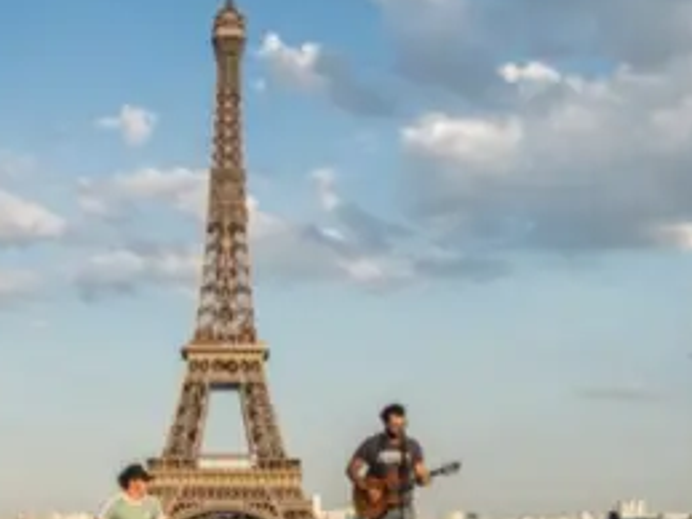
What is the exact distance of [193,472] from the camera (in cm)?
7687

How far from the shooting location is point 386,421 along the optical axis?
13315 millimetres

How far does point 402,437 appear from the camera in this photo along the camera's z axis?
13416 mm

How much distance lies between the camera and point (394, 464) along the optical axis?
1333cm

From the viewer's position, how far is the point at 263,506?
76.9 m

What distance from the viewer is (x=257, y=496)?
76.8m

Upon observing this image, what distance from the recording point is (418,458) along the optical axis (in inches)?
525

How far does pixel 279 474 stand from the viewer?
77.2 m
